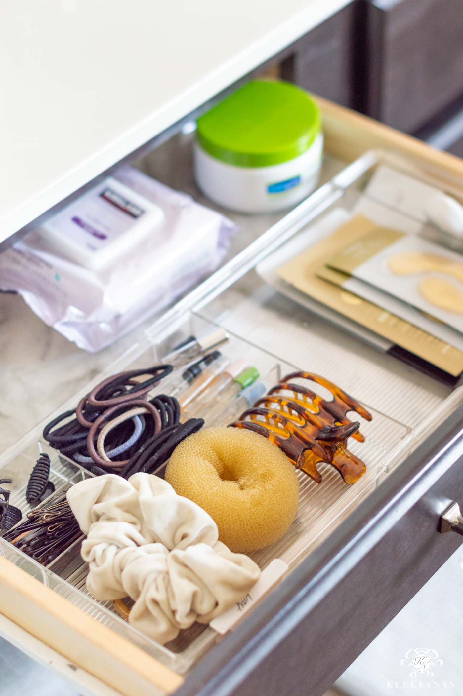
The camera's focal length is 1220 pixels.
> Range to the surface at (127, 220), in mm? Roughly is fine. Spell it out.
Nine hundred sixty-two millimetres
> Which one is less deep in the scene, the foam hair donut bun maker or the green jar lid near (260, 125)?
The foam hair donut bun maker
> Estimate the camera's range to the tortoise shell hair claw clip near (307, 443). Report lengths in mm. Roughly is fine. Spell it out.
Seven hundred ninety-nine millimetres
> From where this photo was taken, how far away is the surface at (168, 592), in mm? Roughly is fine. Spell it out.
Seven hundred five millimetres
